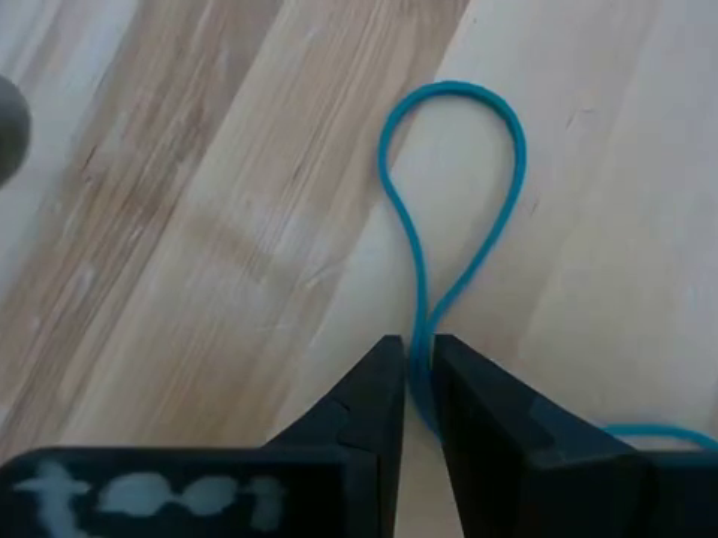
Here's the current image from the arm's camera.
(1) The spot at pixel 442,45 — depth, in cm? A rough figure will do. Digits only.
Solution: 12
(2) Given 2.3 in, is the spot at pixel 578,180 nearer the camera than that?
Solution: no
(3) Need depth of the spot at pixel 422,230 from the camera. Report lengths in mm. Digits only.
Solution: 113
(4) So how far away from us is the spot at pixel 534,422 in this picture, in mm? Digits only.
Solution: 66
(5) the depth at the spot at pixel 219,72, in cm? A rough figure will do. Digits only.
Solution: 12
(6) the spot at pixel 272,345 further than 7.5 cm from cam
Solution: yes
